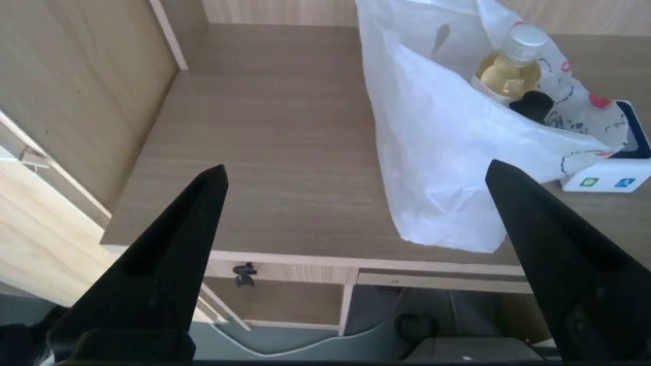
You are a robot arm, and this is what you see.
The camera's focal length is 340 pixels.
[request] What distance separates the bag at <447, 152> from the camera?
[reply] 29.6 centimeters
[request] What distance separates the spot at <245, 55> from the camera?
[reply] 60.9 centimeters
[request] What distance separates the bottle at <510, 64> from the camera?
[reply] 36.5 centimeters
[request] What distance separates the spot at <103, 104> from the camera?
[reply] 43.2 centimeters
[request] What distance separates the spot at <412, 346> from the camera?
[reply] 97.1 centimeters
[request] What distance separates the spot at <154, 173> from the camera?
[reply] 46.1 centimeters
